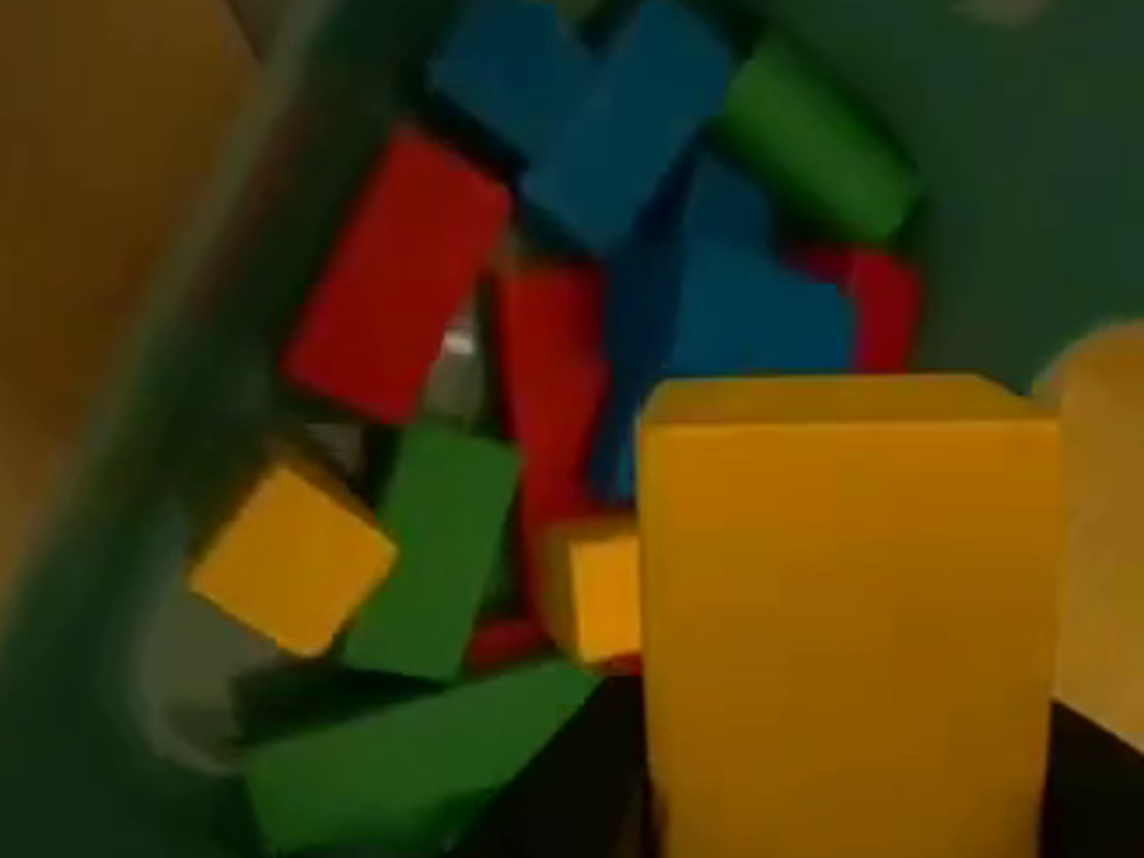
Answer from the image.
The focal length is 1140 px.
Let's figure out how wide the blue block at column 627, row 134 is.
24 mm
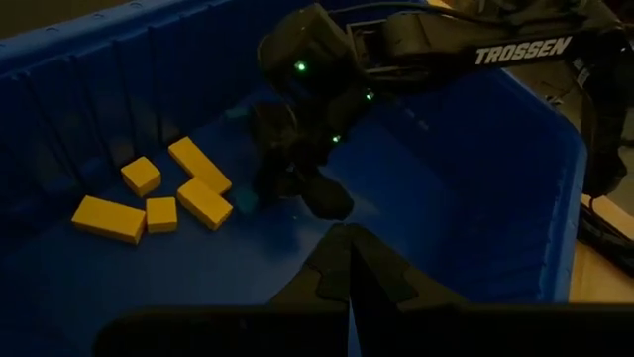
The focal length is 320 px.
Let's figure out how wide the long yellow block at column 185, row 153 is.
30 mm
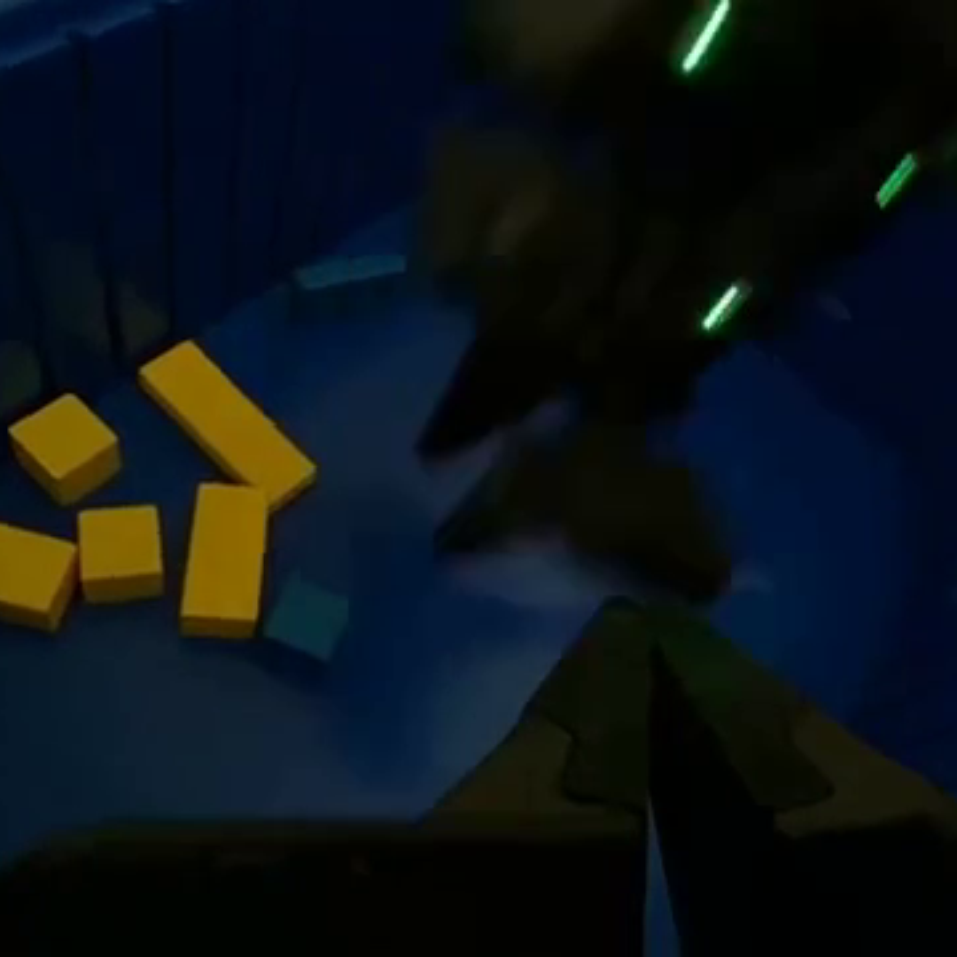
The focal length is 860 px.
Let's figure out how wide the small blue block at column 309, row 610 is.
30 mm
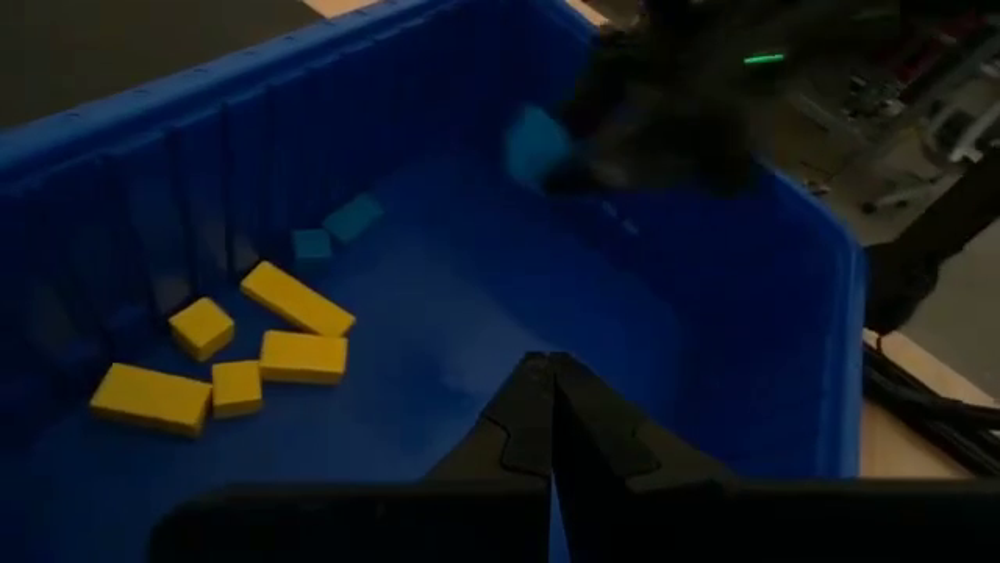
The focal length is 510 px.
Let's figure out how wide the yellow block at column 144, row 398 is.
33 mm
